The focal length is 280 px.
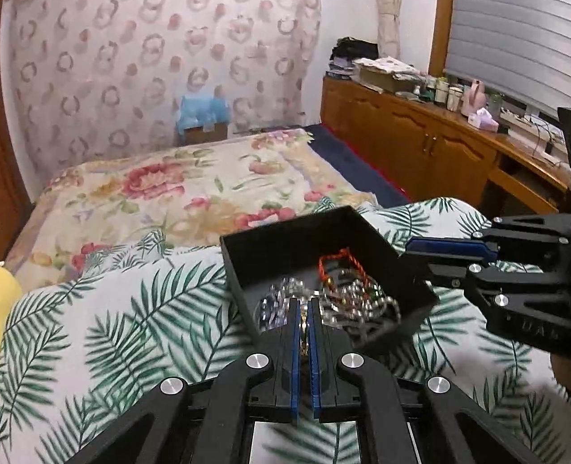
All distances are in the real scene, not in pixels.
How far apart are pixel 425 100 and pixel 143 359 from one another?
6.170ft

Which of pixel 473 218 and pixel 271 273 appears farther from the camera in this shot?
pixel 473 218

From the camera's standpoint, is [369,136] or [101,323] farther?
[369,136]

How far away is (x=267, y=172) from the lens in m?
1.051

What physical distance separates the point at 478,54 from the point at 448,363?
190.5 centimetres

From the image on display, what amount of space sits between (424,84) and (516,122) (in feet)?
2.153

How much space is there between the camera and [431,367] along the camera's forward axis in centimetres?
18.5

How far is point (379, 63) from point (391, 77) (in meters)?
0.167

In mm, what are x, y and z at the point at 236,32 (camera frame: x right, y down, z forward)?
(-367, -1390, 1540)

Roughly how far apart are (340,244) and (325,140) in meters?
1.150

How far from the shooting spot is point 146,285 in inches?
9.56

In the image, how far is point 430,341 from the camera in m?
0.205

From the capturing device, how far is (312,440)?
147mm

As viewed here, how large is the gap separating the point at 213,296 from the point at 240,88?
1936 millimetres

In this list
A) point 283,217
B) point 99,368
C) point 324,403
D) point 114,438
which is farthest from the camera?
point 283,217

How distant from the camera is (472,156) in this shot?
1.064 meters

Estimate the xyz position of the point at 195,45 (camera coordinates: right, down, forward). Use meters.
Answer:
(-0.635, -1.272, 1.497)

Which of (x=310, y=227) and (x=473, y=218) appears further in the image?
(x=473, y=218)

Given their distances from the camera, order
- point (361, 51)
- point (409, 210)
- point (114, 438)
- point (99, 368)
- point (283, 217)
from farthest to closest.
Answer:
point (361, 51), point (283, 217), point (409, 210), point (99, 368), point (114, 438)

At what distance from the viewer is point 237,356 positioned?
0.198m

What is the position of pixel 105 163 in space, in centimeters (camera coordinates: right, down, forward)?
(-85.7, -32.5, 107.4)

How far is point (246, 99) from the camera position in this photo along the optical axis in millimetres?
1868

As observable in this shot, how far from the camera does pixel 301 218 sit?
242 millimetres
